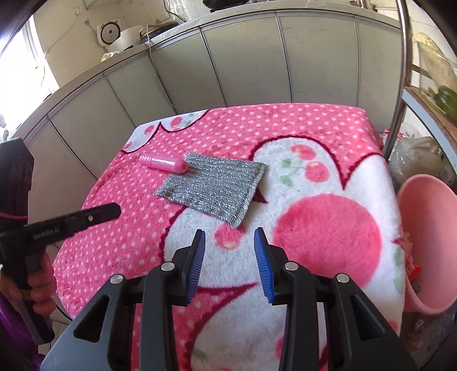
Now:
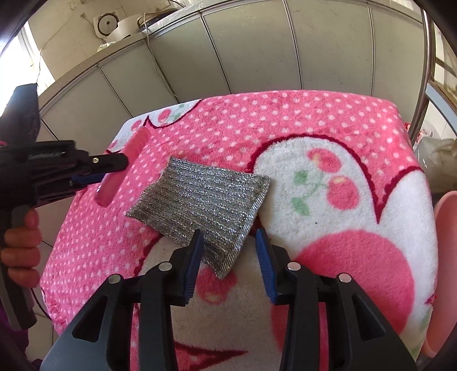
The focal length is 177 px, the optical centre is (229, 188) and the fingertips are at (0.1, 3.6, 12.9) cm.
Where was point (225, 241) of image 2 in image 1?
[236, 203]
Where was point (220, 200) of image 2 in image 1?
[230, 178]
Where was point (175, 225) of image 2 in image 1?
[198, 196]
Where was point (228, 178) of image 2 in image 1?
[235, 165]
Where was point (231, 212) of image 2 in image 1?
[239, 185]
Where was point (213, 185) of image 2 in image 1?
[224, 169]
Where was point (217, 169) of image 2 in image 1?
[227, 160]
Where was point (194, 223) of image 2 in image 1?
[213, 194]
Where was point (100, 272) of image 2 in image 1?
[125, 245]
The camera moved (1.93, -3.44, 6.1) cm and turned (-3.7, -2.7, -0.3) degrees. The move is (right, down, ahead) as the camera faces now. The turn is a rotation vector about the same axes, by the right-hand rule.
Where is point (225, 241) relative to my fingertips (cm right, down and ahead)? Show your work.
Same point in image 1: (236, 203)
Lens distortion: small
Without the rotation = (236, 203) rotated by (3.7, 2.7, 0.3) degrees = (244, 192)
Disparity in y = 192 - 241 = -49 px
Pixels from centre = 192 - 188 = 4 px
Depth = (focal length * move down - pixels from centre * move ahead) / disparity = (177 * (-3.44) - 4 * 6.1) / (-49) = (-608.88 - 24.4) / (-49) = -633.28 / (-49) = 12.9 cm
Right of the camera ~ -0.3 cm
Down from the camera ~ 4.1 cm
From the fingertips = (right, down, depth) - fingertips = (-0.3, 4.1, 12.9) - (0.1, 3.6, 12.9) = (-0.4, 0.5, 0.0) cm
Between the fingers? yes
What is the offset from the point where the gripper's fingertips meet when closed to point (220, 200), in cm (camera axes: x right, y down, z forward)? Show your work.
Same point in image 1: (230, 178)
Lens distortion: small
Without the rotation = (230, 178) rotated by (3.7, 2.7, 0.3) degrees = (238, 166)
Disparity in y = 166 - 200 = -34 px
Pixels from centre = 166 - 188 = -22 px
Depth = (focal length * move down - pixels from centre * move ahead) / disparity = (177 * (-3.44) - (-22) * 6.1) / (-34) = (-608.88 - (-134.2)) / (-34) = -474.68 / (-34) = 14.0 cm
Right of the camera = (x - centre x) * depth / focal length = (220 - 229) * 14.0 / 177 = -0.7 cm
Down from the camera = (y - centre y) * depth / focal length = (200 - 188) * 14.0 / 177 = 0.9 cm
From the fingertips = (right, down, depth) - fingertips = (-0.7, 0.9, 14.0) - (0.1, 3.6, 12.9) = (-0.8, -2.7, 1.1) cm
Between the fingers? no
